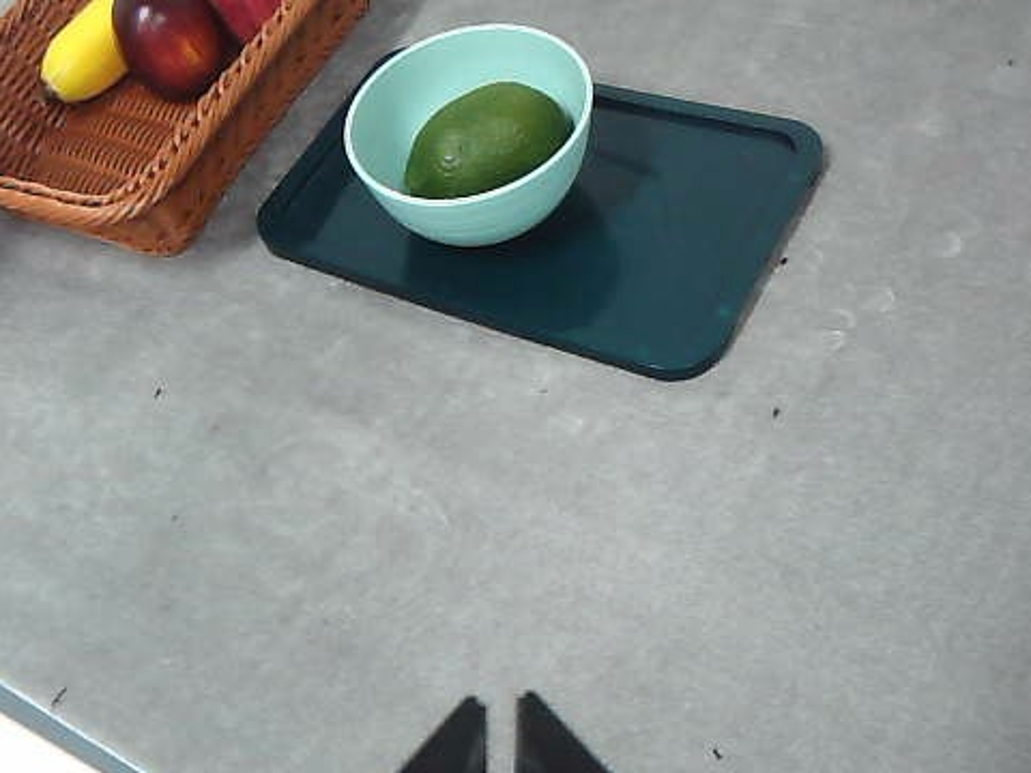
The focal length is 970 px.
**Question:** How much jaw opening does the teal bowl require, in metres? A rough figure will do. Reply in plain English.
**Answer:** The physical width of the teal bowl comes out to 0.12 m.

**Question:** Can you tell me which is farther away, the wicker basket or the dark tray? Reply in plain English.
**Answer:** Of the pair the wicker basket and the dark tray, the one farther out is the wicker basket.

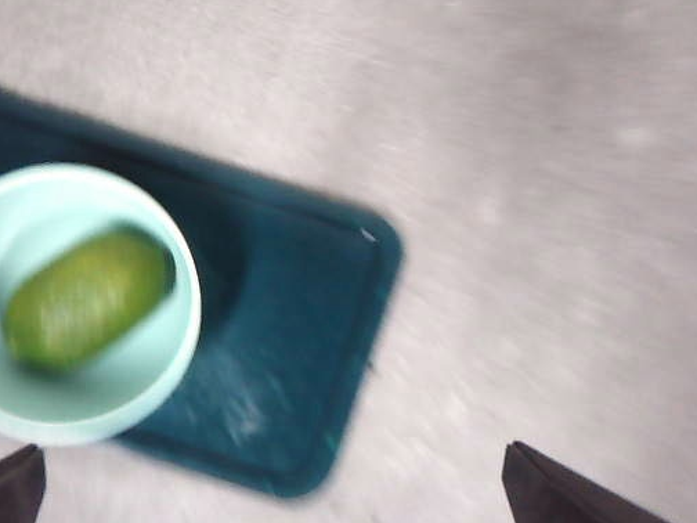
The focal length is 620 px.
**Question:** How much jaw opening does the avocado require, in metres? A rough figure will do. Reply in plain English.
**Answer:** The physical width of the avocado comes out to 0.04 m.

